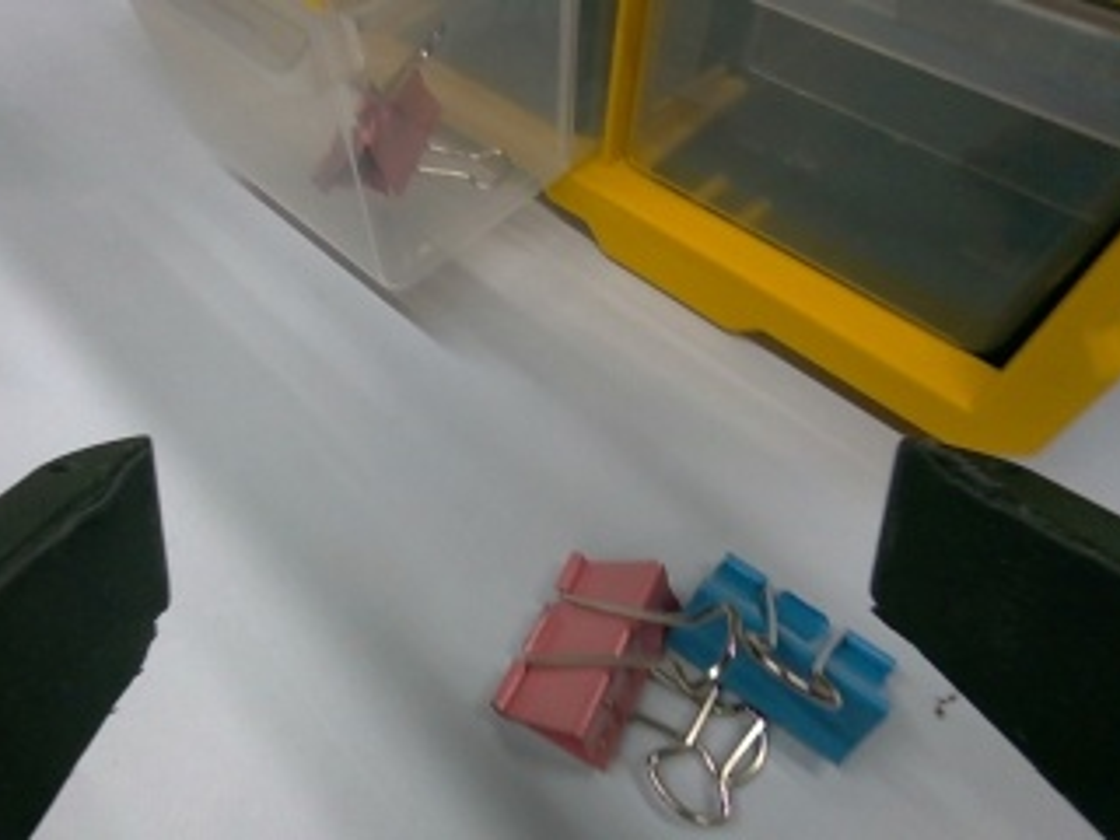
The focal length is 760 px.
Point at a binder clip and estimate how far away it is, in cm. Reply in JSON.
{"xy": [397, 127], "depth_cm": 16.9}
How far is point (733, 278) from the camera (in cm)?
20.9
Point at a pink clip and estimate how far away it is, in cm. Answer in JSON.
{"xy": [565, 701], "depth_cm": 15.4}
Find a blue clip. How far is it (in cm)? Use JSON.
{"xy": [806, 673], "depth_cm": 15.3}
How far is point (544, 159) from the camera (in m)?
0.217
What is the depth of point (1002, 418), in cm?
17.3
